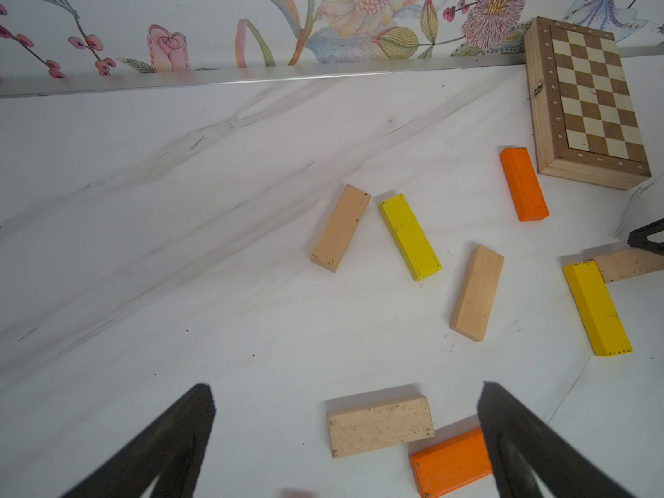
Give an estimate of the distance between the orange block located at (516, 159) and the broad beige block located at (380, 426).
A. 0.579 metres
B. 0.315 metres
B. 0.315 metres
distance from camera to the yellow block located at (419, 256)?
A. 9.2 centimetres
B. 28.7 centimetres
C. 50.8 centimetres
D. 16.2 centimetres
B. 28.7 centimetres
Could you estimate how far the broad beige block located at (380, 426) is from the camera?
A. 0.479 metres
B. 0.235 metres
B. 0.235 metres
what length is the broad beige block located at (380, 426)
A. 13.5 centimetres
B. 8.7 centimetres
B. 8.7 centimetres
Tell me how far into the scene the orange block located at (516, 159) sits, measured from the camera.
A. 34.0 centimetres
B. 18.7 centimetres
A. 34.0 centimetres
